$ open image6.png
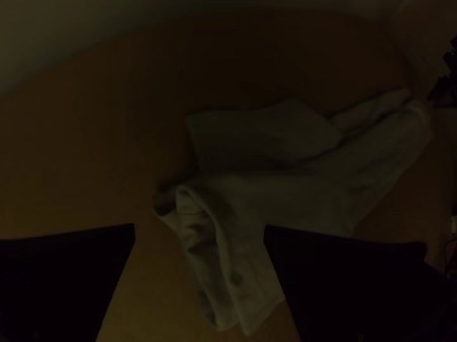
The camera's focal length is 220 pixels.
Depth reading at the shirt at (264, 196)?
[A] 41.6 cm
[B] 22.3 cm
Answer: B
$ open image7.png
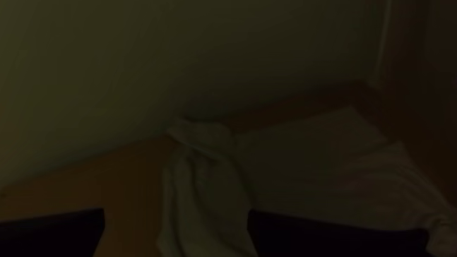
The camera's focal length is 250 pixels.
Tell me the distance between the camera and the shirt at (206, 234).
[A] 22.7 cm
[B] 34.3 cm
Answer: B
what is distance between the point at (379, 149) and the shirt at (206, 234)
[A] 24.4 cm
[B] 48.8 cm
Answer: B
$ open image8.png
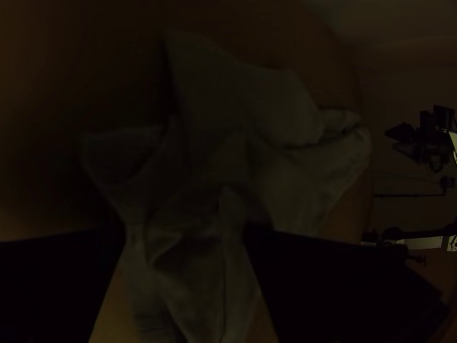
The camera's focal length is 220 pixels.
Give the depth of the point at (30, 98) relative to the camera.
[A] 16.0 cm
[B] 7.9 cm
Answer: B
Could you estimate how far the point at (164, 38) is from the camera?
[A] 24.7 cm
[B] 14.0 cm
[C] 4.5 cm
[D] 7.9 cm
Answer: B
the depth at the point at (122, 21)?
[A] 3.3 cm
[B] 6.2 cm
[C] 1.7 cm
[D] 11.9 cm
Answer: D
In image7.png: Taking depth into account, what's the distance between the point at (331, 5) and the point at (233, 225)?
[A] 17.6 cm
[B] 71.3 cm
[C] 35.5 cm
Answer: B
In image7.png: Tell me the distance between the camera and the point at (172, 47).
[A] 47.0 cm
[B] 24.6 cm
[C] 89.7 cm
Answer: A
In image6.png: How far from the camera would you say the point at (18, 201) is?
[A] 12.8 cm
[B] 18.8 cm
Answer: B
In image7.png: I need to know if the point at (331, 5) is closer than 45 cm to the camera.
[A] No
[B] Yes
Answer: A
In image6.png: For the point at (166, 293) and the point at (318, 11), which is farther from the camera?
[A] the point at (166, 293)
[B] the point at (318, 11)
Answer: B
